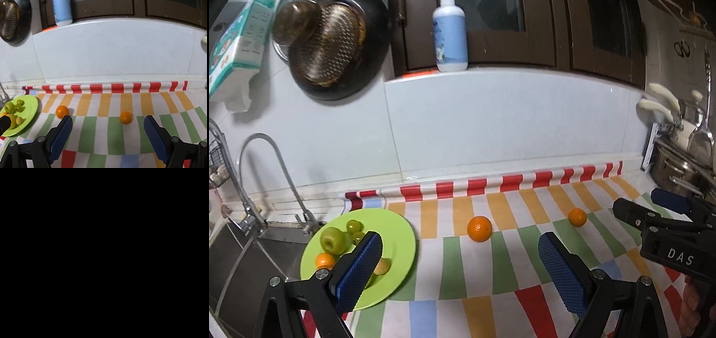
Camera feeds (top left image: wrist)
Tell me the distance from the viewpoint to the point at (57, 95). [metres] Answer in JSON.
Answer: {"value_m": 0.416}
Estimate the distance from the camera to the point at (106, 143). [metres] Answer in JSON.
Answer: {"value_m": 0.235}
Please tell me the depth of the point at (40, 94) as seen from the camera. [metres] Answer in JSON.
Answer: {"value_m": 0.430}
